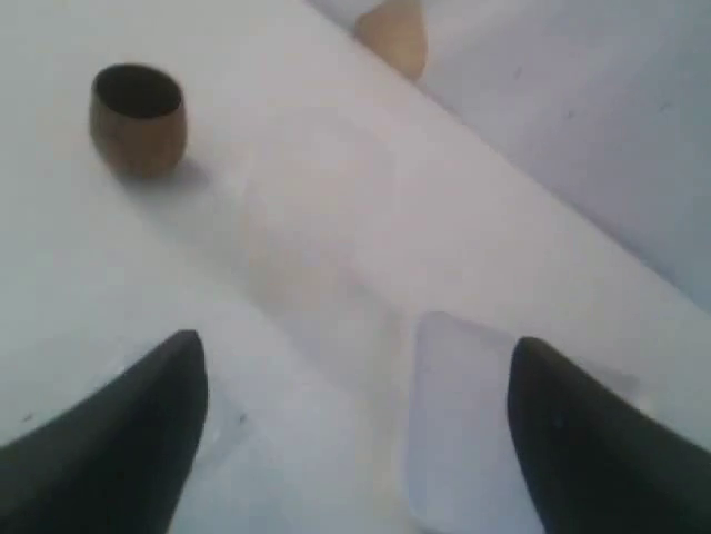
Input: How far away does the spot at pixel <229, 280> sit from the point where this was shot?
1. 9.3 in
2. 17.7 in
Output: 2. 17.7 in
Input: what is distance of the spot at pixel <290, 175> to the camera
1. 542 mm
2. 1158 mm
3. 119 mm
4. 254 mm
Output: 1. 542 mm
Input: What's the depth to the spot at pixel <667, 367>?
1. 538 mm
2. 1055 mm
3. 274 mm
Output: 1. 538 mm
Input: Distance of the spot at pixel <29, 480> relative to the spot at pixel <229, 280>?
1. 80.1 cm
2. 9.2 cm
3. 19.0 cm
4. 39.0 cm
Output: 4. 39.0 cm
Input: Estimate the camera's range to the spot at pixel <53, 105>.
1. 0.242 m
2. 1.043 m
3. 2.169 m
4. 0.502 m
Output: 4. 0.502 m
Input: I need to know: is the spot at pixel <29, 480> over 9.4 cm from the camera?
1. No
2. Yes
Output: 1. No
